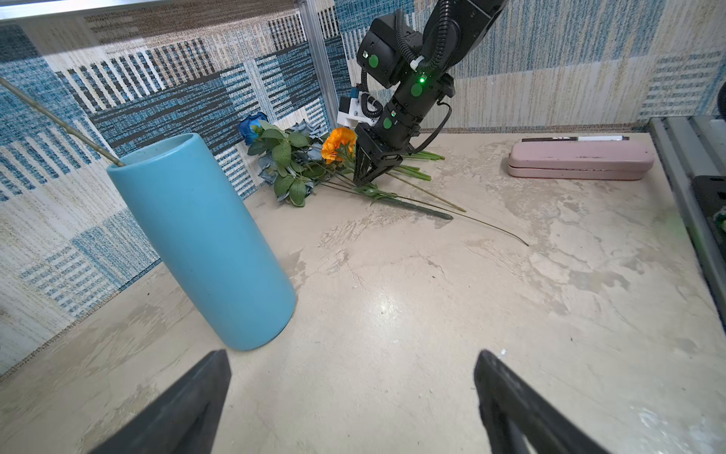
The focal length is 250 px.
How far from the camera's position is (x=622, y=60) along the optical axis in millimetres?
446

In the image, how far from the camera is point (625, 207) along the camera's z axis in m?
0.326

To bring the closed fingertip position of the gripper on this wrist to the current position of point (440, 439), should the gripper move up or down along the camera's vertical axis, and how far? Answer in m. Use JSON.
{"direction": "down", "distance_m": 0.110}

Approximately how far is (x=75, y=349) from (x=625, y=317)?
672mm

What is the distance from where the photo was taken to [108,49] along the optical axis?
42.4cm

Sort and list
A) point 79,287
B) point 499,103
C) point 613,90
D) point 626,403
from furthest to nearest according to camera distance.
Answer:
point 499,103
point 613,90
point 79,287
point 626,403

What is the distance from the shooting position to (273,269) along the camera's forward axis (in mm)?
297

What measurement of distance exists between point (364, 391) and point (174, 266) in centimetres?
20.7

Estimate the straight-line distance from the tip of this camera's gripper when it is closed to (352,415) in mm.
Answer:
173

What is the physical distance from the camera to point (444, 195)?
438 mm

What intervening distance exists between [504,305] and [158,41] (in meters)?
0.685

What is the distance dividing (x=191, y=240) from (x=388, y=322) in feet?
0.696

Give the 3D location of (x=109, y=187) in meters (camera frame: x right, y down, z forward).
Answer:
(-0.427, -0.053, 0.455)

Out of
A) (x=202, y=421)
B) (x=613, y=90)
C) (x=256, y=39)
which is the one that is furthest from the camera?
(x=256, y=39)

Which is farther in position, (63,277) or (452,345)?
(63,277)

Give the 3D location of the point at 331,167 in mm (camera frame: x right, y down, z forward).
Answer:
(-39, -105, 551)

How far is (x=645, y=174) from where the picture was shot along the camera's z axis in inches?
14.21

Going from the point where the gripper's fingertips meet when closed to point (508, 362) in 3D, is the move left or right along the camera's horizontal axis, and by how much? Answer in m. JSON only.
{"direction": "right", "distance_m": 0.144}

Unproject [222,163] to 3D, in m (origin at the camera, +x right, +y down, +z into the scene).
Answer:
(-0.300, -0.124, 0.606)

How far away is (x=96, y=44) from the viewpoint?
0.412m

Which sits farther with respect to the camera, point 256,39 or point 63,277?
point 256,39

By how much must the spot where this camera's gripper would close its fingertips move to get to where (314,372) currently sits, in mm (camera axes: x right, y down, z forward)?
(-35, 97, 168)

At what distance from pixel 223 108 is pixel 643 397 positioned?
742 mm

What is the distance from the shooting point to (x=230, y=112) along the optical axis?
602 mm

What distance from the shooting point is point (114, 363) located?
0.335 meters

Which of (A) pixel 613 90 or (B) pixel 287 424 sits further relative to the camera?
(A) pixel 613 90

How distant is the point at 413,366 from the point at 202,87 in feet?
2.054
